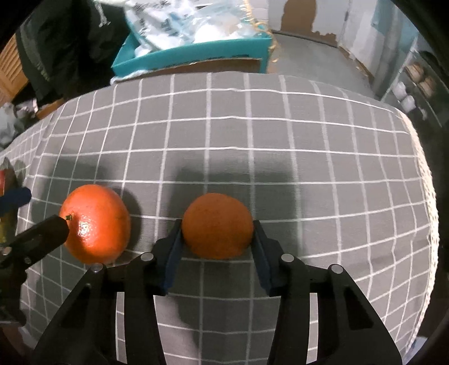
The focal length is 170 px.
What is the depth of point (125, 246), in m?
0.113
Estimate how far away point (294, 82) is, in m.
0.156
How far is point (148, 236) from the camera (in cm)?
13.5
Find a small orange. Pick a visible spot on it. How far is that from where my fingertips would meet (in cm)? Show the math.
Where the fingertips would meet: pixel (218, 229), depth ~ 12.9 cm
Small orange: pixel (217, 227), depth ~ 9.2 cm
Forward = object depth - fingertip depth = 9.2 - 12.9 = -3.7 cm
Right of the fingertips ~ -0.1 cm
Down from the fingertips ~ -1.1 cm
Total distance = sqrt(forward**2 + right**2 + down**2) = sqrt((-3.7)**2 + (-0.1)**2 + (-1.1)**2) = 3.9 cm
